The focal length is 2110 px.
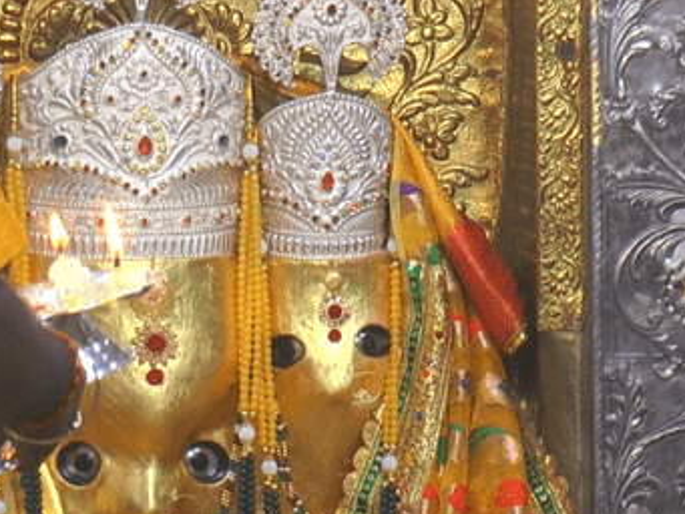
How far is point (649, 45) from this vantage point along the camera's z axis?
157 inches

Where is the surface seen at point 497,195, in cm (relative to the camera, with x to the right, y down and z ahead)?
(32, -13, 437)

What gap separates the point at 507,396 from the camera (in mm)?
4039

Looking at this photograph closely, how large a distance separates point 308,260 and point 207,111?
348mm

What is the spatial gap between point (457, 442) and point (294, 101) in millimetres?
722

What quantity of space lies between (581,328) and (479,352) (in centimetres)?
20

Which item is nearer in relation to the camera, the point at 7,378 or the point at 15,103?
the point at 7,378

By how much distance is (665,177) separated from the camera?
401 cm

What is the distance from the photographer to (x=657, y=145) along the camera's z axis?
13.1 feet

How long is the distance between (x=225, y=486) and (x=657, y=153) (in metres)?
1.04

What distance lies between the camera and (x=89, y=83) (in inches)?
156

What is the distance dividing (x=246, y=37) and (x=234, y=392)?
0.72 meters

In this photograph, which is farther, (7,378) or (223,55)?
(223,55)

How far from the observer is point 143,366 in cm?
404

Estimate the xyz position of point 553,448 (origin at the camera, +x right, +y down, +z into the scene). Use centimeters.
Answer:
(41, 37, 411)

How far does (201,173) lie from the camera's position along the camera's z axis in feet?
13.1

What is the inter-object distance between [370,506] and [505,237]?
0.66 m

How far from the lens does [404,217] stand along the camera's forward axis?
4.08 metres

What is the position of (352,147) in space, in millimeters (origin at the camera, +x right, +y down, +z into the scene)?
(19, -208, 4043)

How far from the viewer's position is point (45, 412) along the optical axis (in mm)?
1895
